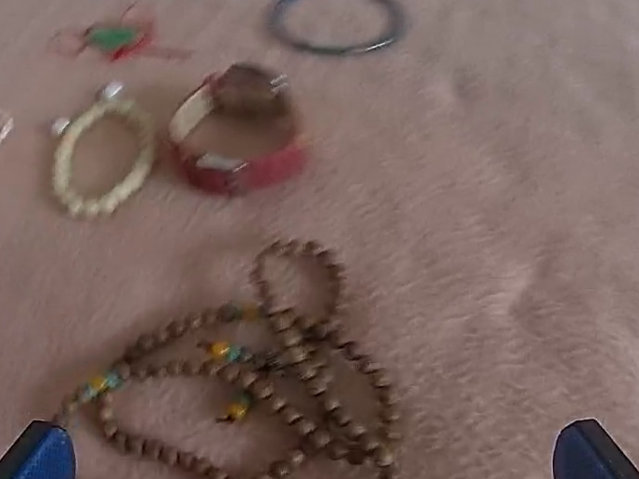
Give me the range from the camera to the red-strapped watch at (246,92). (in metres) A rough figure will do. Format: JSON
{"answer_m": 0.24}
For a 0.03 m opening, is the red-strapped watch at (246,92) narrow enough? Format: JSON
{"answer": false}
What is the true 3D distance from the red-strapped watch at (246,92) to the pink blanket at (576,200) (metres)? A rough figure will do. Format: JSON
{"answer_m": 0.15}
